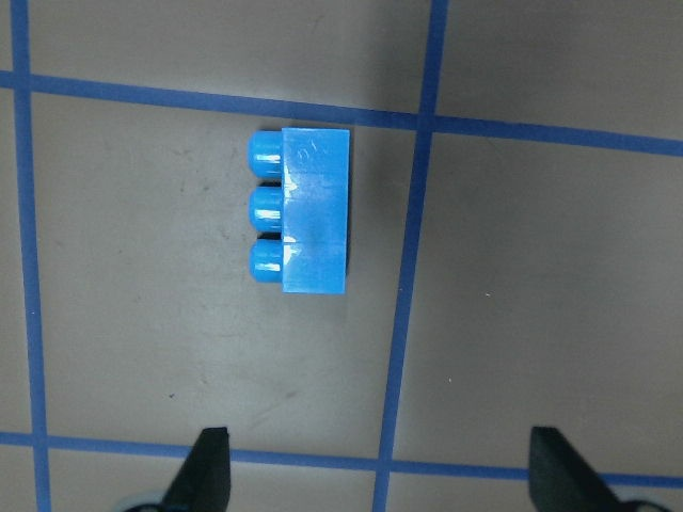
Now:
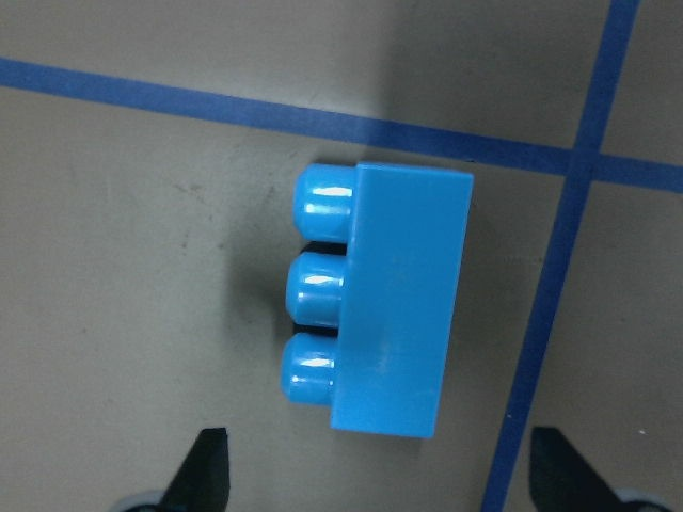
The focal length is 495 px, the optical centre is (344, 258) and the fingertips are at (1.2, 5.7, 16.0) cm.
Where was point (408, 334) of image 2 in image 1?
[322, 231]
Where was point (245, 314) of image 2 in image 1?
[224, 232]
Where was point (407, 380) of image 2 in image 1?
[324, 258]
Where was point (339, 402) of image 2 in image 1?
[286, 276]
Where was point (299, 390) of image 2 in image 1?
[260, 272]
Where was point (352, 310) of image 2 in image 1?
[288, 219]
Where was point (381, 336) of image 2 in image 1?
[306, 233]
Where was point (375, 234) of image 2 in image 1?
[296, 171]
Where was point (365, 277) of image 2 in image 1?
[293, 199]
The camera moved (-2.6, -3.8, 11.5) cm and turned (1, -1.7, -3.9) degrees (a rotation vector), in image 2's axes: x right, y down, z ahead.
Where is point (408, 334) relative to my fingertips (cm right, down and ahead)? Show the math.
In image 1: (322, 231)
Lens distortion: small
With the camera's turn undone = (322, 231) rotated by (-1, 1.7, 3.9) degrees = (338, 239)
Disparity in y = 239 - 334 = -95 px
Pixels from centre = 239 - 258 = -19 px
Depth = (focal length × move down - pixels from centre × move ahead) / disparity = (495 × (-3.8) - (-19) × 11.5) / (-95) = (-1881 - (-218.5)) / (-95) = -1662.5 / (-95) = 17.5 cm
Right of the camera = (x - centre x) × depth / focal length = (408 - 344) × 17.5 / 495 = 2.3 cm
Down from the camera = (y - centre y) × depth / focal length = (334 - 258) × 17.5 / 495 = 2.7 cm
From the fingertips = (right, down, depth) - fingertips = (2.3, 2.7, 17.5) - (1.2, 5.7, 16.0) = (1.1, -3.0, 1.5) cm
If I closed now, would that point be between the fingertips? no
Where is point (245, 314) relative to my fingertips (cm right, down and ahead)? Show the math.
In image 1: (224, 232)
Lens distortion: small
With the camera's turn undone = (224, 232) rotated by (-1, 1.7, 3.9) degrees = (241, 233)
Disparity in y = 233 - 314 = -81 px
Pixels from centre = 233 - 258 = -25 px
Depth = (focal length × move down - pixels from centre × move ahead) / disparity = (495 × (-3.8) - (-25) × 11.5) / (-81) = (-1881 - (-287.5)) / (-81) = -1593.5 / (-81) = 19.7 cm
Right of the camera = (x - centre x) × depth / focal length = (245 - 344) × 19.7 / 495 = -3.9 cm
Down from the camera = (y - centre y) × depth / focal length = (314 - 258) × 19.7 / 495 = 2.2 cm
From the fingertips = (right, down, depth) - fingertips = (-3.9, 2.2, 19.7) - (1.2, 5.7, 16.0) = (-5.1, -3.5, 3.7) cm
If I closed now, would that point be between the fingertips? no
